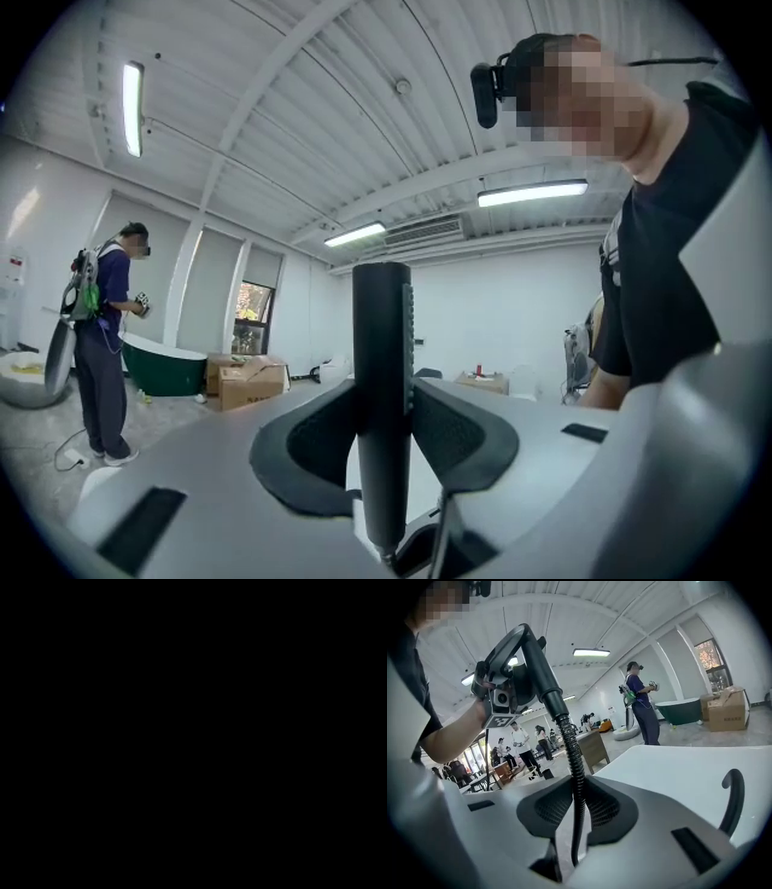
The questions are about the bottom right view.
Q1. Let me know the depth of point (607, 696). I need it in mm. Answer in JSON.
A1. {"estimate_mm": 3953}

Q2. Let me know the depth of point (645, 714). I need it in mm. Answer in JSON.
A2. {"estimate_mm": 1252}

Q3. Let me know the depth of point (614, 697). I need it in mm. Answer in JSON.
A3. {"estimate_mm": 3702}

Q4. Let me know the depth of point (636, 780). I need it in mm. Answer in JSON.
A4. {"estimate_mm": 570}

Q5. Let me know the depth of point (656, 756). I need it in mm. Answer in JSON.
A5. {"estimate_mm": 590}

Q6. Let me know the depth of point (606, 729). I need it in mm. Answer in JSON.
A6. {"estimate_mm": 4290}

